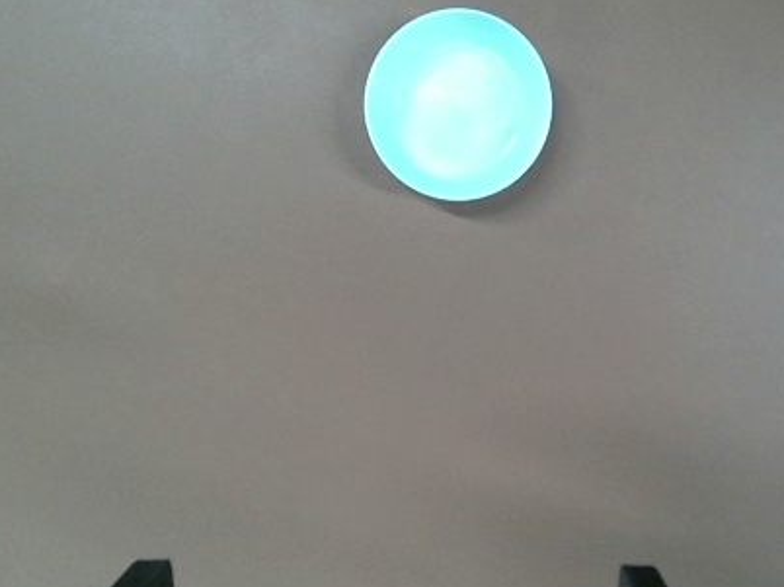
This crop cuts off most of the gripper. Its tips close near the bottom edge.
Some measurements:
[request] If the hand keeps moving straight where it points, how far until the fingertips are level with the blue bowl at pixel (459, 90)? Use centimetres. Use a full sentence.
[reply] The forward offset of the blue bowl at pixel (459, 90) from the gripper's fingertips along the approach axis is 37.5 cm.
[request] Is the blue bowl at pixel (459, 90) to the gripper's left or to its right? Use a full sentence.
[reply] Compared with the jaws, the blue bowl at pixel (459, 90) is off to the right.
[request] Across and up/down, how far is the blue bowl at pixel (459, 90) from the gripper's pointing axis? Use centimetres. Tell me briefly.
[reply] It's 1.8 cm to the right and 16.6 cm up.
